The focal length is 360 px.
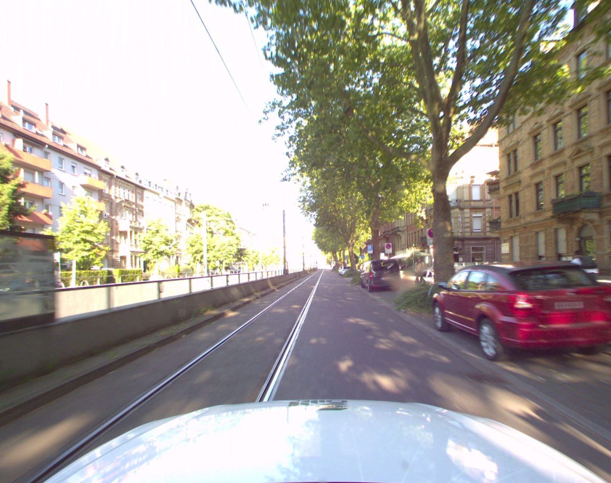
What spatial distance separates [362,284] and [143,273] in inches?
1720

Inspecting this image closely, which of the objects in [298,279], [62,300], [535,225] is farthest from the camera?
[298,279]

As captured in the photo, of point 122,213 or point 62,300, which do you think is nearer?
point 62,300

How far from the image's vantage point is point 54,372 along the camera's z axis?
4.87 m

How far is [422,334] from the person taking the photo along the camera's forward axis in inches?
330

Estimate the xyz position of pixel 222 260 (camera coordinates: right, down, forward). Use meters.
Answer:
(-17.32, 4.18, 75.83)

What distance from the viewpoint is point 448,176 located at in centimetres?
1188

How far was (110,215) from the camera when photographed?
5266 centimetres

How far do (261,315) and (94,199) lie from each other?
151ft

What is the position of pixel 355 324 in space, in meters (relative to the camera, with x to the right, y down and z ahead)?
(1.44, 2.34, 10.10)

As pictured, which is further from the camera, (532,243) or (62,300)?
(532,243)

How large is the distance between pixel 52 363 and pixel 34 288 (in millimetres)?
1051

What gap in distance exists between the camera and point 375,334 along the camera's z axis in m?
8.53

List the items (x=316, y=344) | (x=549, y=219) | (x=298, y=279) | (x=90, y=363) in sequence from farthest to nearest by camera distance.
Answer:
(x=298, y=279)
(x=549, y=219)
(x=316, y=344)
(x=90, y=363)

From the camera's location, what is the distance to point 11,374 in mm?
4215

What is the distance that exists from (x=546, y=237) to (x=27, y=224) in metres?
40.2

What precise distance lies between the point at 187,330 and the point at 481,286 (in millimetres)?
6957

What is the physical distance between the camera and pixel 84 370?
17.9ft

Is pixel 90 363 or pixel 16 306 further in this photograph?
pixel 90 363

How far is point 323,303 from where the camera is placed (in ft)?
53.0

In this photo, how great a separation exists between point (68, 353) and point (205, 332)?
436 cm

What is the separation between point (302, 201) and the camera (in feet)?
157

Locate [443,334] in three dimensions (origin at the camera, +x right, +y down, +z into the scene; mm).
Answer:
(3230, 2158, 8223)
